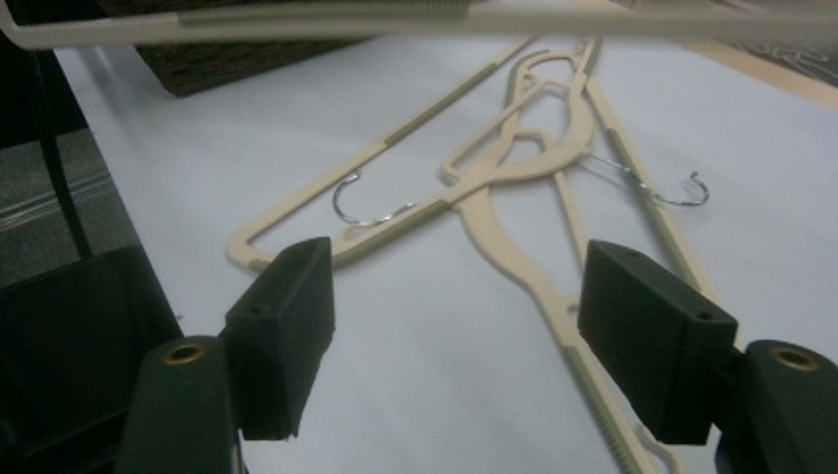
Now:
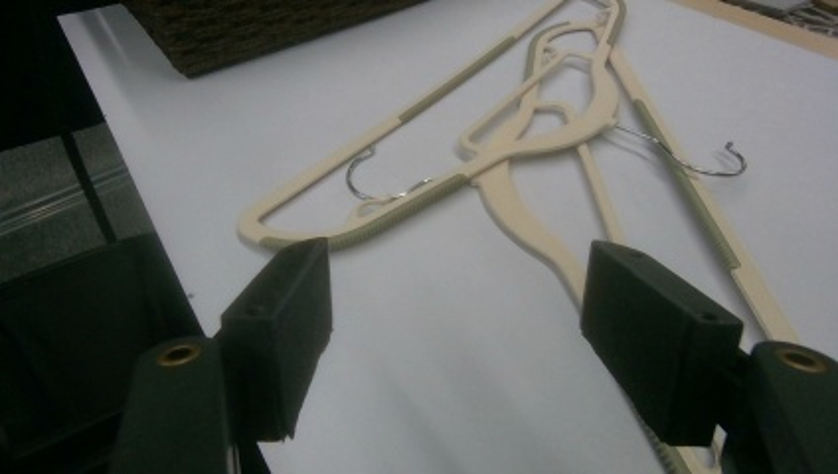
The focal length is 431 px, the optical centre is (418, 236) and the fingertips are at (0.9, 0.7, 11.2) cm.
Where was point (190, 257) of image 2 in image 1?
[179, 278]
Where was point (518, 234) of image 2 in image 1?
[497, 259]
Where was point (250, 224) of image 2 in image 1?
[238, 245]
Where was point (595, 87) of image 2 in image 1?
[572, 116]
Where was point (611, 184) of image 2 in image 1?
[585, 211]
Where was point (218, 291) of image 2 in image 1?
[207, 312]
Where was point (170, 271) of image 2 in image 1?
[158, 290]
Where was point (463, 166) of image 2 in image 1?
[446, 192]
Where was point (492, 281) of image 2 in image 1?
[472, 305]
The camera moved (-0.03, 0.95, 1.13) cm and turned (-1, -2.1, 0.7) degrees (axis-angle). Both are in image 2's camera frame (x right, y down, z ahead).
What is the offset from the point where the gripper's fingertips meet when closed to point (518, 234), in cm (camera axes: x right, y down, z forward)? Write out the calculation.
Same point in image 1: (497, 259)
Lens distortion: small
Without the rotation = (497, 259) rotated by (1, 2.1, -0.7) degrees = (514, 251)
Shift in y = 251 − 234 = 17 px
Pixels from centre = 251 − 236 = 15 px
Depth = (focal length × move down − pixels from centre × move ahead) / shift = (431 × 0.95 − 15 × 1.13) / 17 = (409.45 − 16.95) / 17 = 392.5 / 17 = 23.1 cm
Right of the camera = (x − centre x) × depth / focal length = (518 − 418) × 23.1 / 431 = 5.4 cm
Down from the camera = (y − centre y) × depth / focal length = (234 − 236) × 23.1 / 431 = -0.1 cm
Offset = (right, down, depth) − fingertips = (5.4, -0.1, 23.1) − (0.9, 0.7, 11.2) = (4.5, -0.8, 11.9) cm
If I closed now, would that point be between the fingertips? no
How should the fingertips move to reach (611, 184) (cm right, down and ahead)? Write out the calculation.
Same point in image 1: (585, 211)
Lens distortion: small
Without the rotation = (585, 211) rotated by (1, 2.1, -0.7) degrees = (603, 201)
Shift in y = 201 − 184 = 17 px
Pixels from centre = 201 − 236 = -35 px
Depth = (focal length × move down − pixels from centre × move ahead) / shift = (431 × 0.95 − (-35) × 1.13) / 17 = (409.45 − (-39.55)) / 17 = 449 / 17 = 26.4 cm
Right of the camera = (x − centre x) × depth / focal length = (611 − 418) × 26.4 / 431 = 11.8 cm
Down from the camera = (y − centre y) × depth / focal length = (184 − 236) × 26.4 / 431 = -3.2 cm
Offset = (right, down, depth) − fingertips = (11.8, -3.2, 26.4) − (0.9, 0.7, 11.2) = (10.9, -3.9, 15.2) cm
If I closed now, would that point be between the fingertips? no
